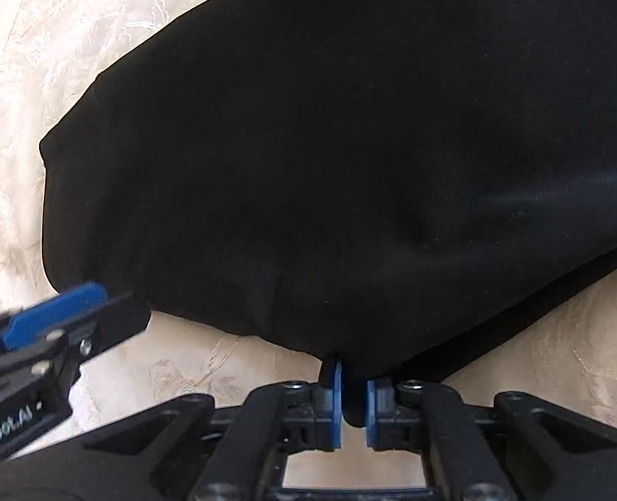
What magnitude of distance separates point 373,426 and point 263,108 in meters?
0.14

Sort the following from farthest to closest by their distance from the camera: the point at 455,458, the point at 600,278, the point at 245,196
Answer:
the point at 245,196
the point at 600,278
the point at 455,458

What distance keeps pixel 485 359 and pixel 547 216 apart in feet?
0.17

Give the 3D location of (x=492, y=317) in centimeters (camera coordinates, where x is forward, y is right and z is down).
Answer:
(12.7, 5.4, 2.0)

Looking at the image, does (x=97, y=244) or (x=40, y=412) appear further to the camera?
(x=97, y=244)

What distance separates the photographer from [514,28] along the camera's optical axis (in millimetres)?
122

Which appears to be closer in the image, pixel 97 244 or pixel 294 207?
pixel 294 207

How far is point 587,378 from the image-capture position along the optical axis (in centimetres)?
12.4

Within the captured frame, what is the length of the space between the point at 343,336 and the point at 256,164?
3.35 inches

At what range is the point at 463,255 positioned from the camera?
0.13 meters

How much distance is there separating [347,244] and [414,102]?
0.175 ft

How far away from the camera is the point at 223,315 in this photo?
203 mm

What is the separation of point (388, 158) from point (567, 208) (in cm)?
6.0

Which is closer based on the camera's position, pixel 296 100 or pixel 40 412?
pixel 40 412

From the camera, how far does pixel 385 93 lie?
15.3 centimetres

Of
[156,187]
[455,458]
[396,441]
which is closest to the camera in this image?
[455,458]

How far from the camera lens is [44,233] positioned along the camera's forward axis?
1.029ft

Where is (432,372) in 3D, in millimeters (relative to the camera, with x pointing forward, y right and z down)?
(140, 40, 39)

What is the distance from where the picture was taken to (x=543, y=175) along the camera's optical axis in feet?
0.39

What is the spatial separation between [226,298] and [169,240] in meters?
0.05

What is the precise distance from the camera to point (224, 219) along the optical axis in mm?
204

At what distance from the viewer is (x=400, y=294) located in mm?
137

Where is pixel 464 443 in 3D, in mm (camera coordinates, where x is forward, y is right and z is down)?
(69, 26, 33)
